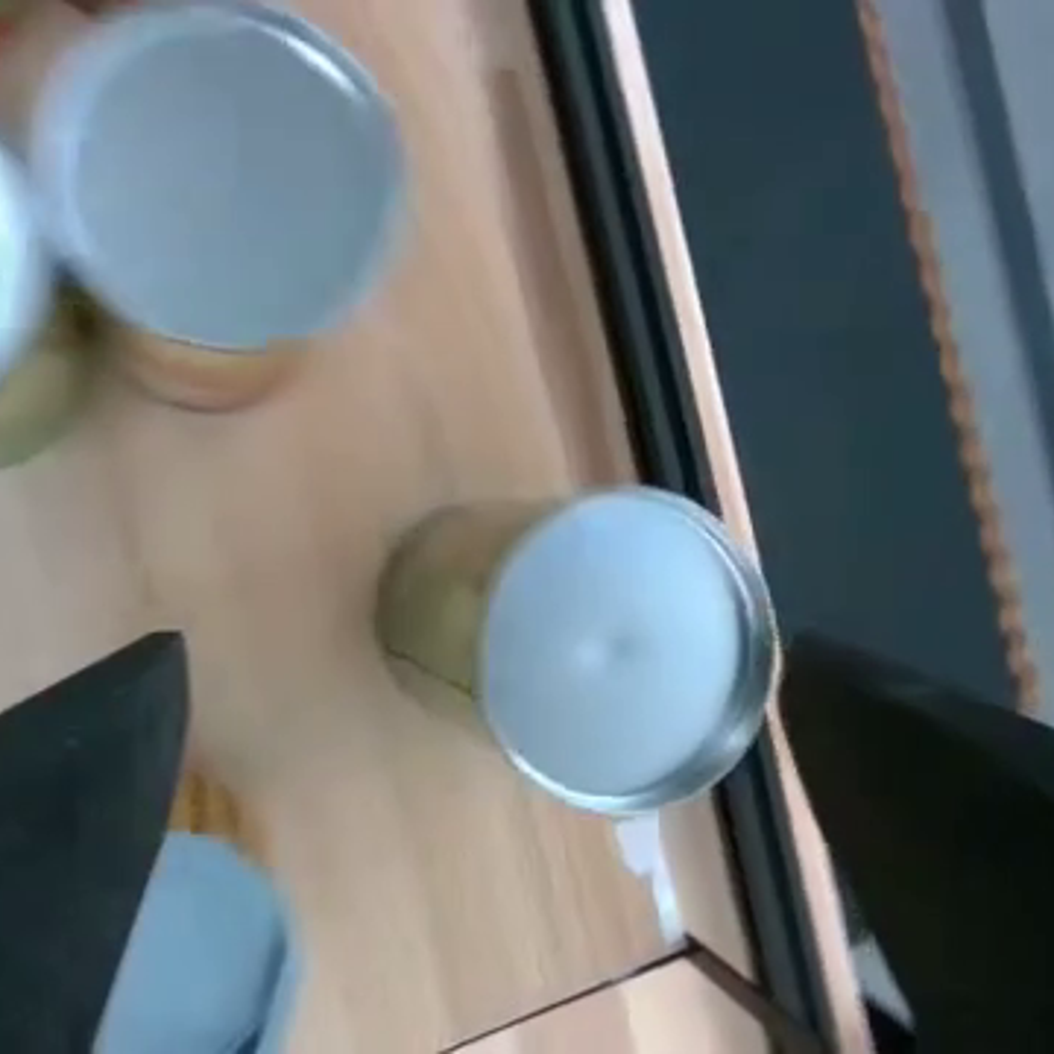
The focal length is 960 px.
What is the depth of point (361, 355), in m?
0.290
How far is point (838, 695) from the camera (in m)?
0.095
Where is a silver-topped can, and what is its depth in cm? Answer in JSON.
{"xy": [616, 645], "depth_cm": 19.9}
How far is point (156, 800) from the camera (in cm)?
9.6
